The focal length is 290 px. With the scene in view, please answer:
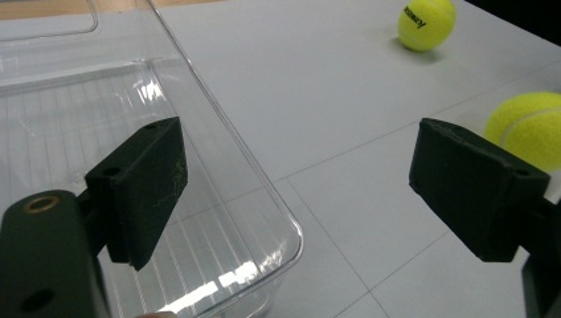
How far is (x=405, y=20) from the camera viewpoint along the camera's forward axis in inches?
14.05

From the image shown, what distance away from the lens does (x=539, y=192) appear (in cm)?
6.6

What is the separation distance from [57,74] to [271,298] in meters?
0.267

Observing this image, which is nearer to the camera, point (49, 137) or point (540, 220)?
point (540, 220)

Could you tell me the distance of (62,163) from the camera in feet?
0.643

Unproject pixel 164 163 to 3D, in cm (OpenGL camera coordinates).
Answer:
(-3.5, -0.1, -8.7)

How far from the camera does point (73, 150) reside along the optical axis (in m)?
0.204

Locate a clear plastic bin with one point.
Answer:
(86,133)

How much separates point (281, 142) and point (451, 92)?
22.5cm

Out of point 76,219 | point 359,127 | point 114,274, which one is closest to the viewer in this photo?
point 76,219

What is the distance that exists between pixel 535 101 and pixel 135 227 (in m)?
0.287

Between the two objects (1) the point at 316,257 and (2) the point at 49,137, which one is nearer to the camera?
(1) the point at 316,257

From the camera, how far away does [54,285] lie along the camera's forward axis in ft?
0.154

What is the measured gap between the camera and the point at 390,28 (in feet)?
1.369

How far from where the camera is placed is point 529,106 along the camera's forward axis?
223 millimetres

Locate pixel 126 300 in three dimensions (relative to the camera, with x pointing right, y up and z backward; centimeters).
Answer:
(-8.1, -7.4, -15.0)

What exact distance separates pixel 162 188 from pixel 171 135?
0.017 m

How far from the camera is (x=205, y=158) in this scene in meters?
0.211
